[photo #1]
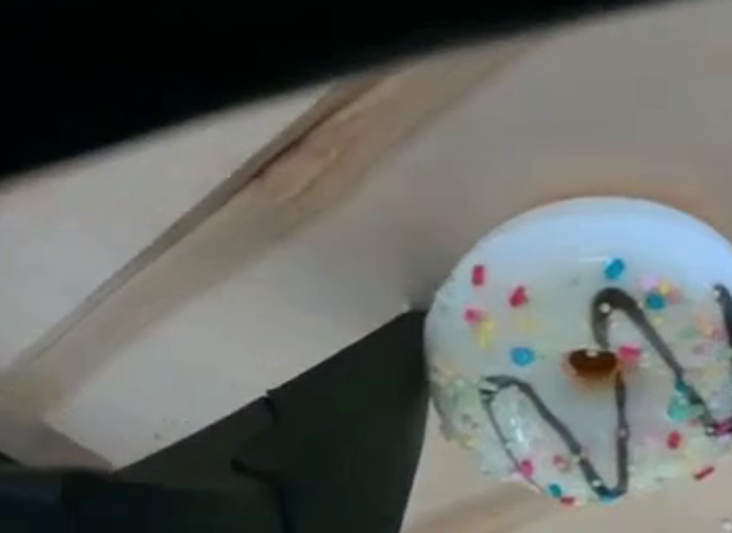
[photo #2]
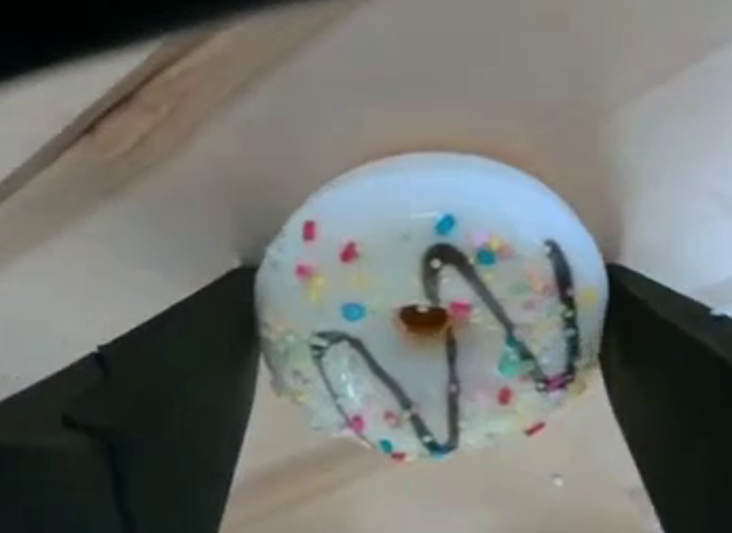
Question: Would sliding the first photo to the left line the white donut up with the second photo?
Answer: Yes.

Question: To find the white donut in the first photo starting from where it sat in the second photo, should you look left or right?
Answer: Right.

